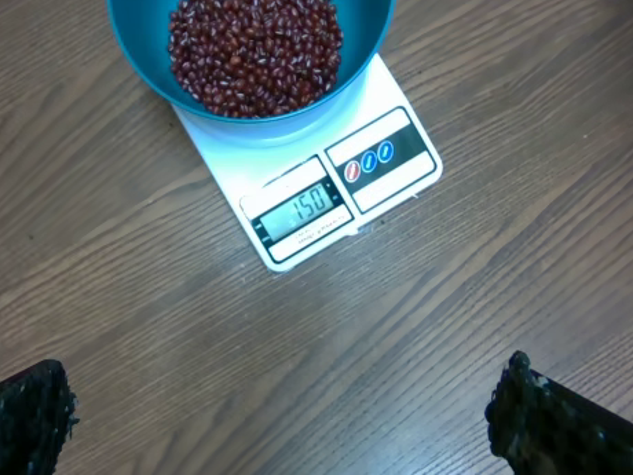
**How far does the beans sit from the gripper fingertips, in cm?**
From the fingertips, the distance to the beans comes to 25.2 cm.

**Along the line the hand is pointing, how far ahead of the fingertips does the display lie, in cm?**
The forward distance from the fingertips along the approach axis to the display is 23.5 cm.

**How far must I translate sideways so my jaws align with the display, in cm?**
The side offset from the fingertips to the display works out to 0.8 cm to the right.

